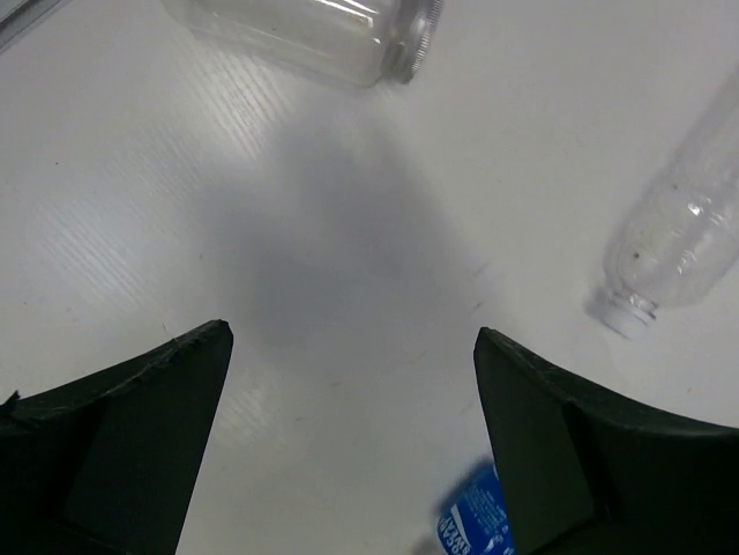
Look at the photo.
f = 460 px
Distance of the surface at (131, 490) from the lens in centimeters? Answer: Approximately 8.9cm
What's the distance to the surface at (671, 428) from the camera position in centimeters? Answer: Approximately 6.6cm
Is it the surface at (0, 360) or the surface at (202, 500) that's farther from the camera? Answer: The surface at (202, 500)
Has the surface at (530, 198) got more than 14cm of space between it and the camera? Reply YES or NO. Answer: YES
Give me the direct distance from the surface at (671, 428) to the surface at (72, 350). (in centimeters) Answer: Approximately 33.4cm
